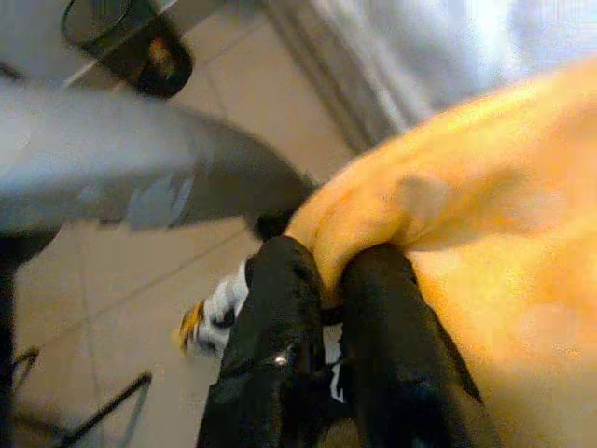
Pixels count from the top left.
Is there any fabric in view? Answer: Yes, there is.
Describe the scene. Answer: Two black gripper fingers are at a piece of yellow-orange fabric, seen from above. Below is a beige tiled floor, with a thick grey curved object on the left and a pale, shiny surface at the upper right. The picture is blurry, and a small white, black and yellow item is partly visible near the gripper.
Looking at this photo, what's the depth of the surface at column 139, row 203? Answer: 10.6in
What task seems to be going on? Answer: Gripping or moving a yellow-orange cloth.
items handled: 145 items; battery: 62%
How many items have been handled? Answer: 145 items have been handled.
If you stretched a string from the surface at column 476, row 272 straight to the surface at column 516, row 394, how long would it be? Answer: 1.0in
